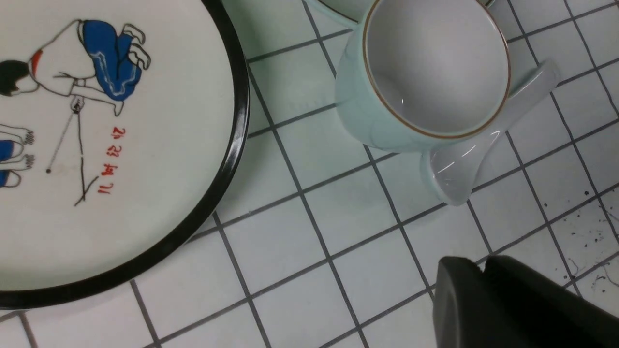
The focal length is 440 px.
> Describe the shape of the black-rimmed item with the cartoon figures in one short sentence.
It looks round, with a curved edge, though part of it is out of view.
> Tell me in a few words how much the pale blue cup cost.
Can't tell from the photo.
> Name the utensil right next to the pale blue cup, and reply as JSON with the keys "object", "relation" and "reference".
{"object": "white spoon", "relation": "next to", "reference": "pale blue cup"}
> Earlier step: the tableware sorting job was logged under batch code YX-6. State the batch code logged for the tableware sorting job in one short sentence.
The batch code logged was YX-6.
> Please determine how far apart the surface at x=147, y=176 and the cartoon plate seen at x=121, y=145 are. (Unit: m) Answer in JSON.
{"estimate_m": 0.019}
